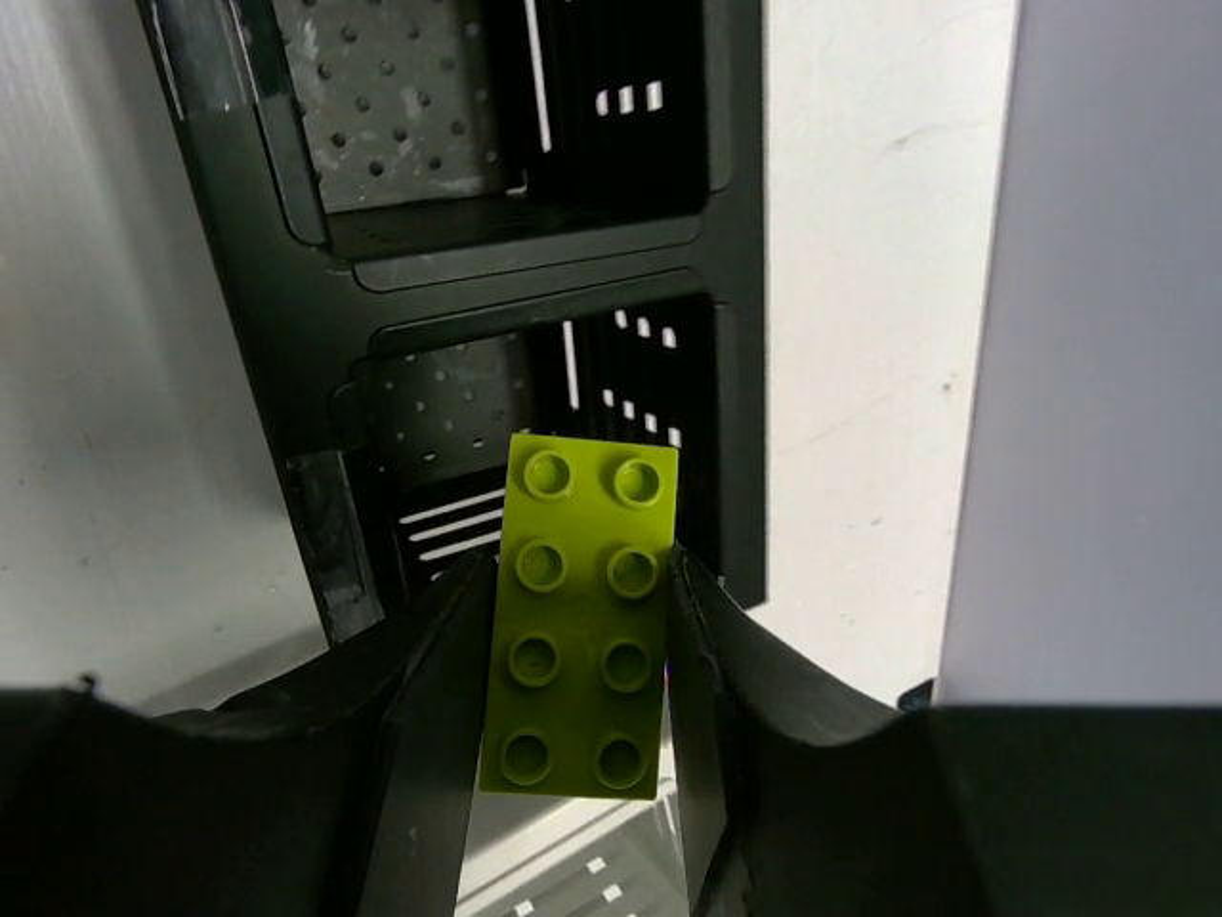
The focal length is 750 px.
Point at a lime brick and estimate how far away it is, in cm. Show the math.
Position in the image: (587, 535)
Opposite edges: (567, 795), (596, 441)
Span in the image = √((596 − 567)² + (795 − 441)²) = 355 px
Real span ≈ 6.1 cm
Depth = focal length × real span ÷ span in the image = 750 × 6.1 ÷ 355 = 12.9 cm
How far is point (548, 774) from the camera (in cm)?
12.5
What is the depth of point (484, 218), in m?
0.169
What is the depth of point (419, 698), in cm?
8.5
